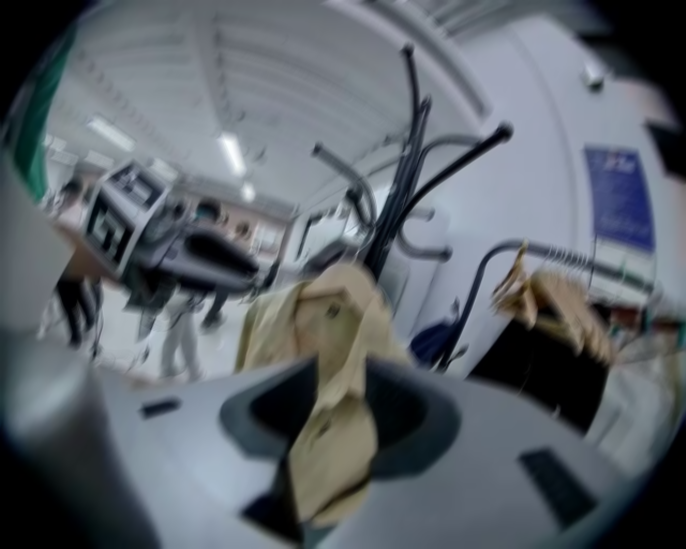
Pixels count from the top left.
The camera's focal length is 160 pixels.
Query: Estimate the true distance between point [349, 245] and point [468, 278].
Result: 68 cm
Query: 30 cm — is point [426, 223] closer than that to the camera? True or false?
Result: false
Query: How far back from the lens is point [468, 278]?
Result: 64 cm
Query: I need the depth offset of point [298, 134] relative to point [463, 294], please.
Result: 98 cm
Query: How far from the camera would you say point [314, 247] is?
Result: 140 cm
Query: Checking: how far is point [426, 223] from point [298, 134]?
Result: 204 cm
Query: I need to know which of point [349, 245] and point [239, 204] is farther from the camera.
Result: point [239, 204]
